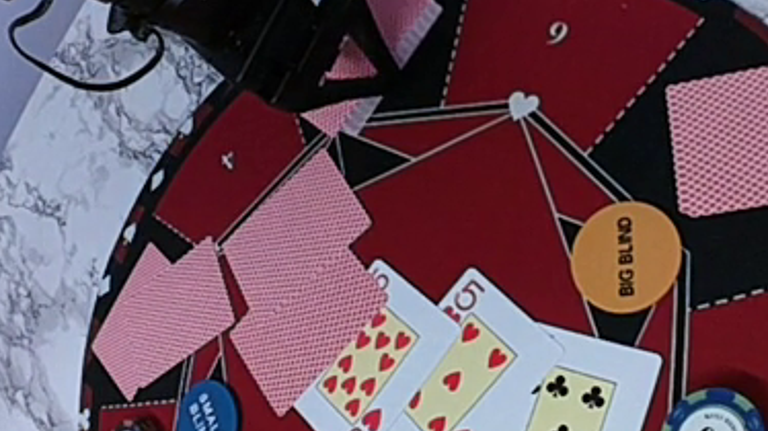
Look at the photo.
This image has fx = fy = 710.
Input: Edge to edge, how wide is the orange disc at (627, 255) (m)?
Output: Around 0.05 metres
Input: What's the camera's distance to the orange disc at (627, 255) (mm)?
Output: Around 293 millimetres
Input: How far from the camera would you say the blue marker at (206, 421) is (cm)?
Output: Around 35 centimetres
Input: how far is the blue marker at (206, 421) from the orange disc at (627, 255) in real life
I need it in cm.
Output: Around 24 centimetres
